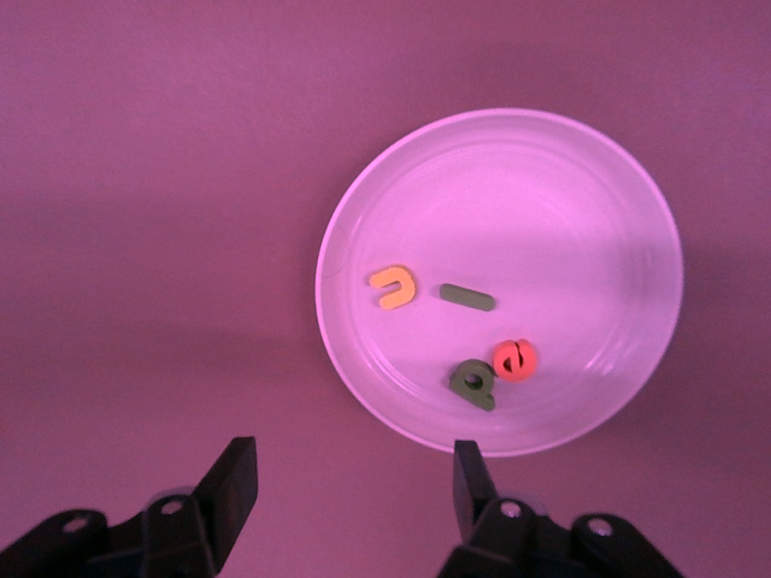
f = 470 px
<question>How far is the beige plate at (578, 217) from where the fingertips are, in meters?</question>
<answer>0.180 m</answer>
